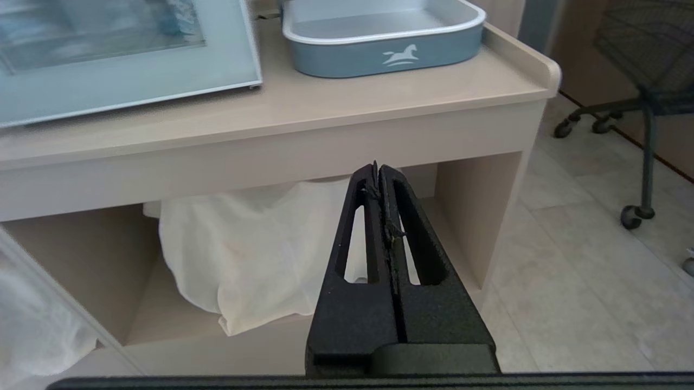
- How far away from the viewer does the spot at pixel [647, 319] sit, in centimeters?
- Approx. 113.7 cm.
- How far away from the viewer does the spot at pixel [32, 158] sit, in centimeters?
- Approx. 44.4 cm.
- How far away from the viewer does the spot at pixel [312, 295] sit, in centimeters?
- Approx. 76.9 cm.
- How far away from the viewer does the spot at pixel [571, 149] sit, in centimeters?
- Approx. 175.2 cm.
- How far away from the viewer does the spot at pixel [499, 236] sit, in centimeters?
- Approx. 67.8 cm.
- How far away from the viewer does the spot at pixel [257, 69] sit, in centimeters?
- Approx. 51.2 cm.
